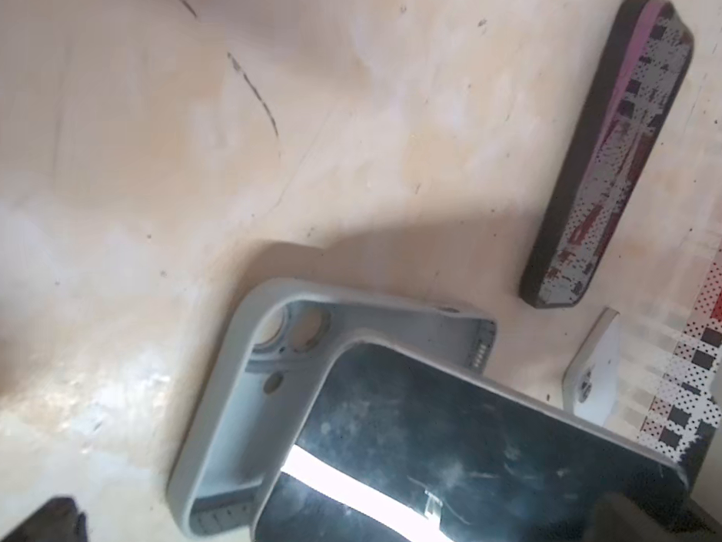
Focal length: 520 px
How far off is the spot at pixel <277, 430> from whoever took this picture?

About 0.165 meters.

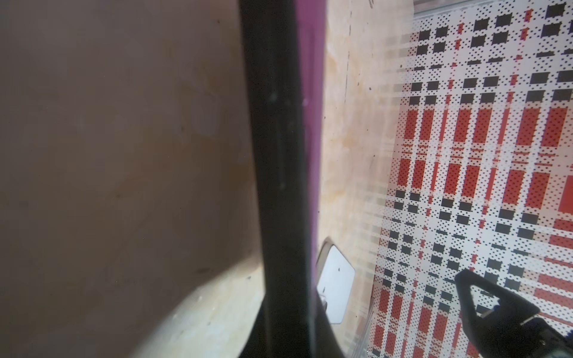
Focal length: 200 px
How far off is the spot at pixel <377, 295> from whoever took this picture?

About 0.603 meters.

